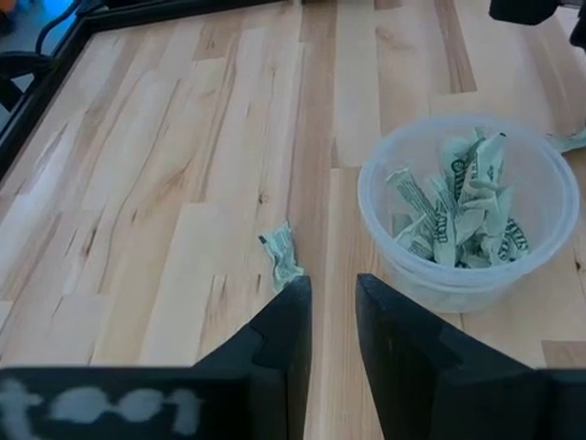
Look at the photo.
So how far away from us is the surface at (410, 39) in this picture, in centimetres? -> The camera is 41.6cm from the surface at (410, 39).
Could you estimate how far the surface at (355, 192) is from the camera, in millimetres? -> Estimated at 320mm.
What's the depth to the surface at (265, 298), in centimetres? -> About 28.4cm.
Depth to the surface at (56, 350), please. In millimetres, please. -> Around 297mm.
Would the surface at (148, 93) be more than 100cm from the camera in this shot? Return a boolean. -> false
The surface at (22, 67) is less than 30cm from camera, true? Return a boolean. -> false
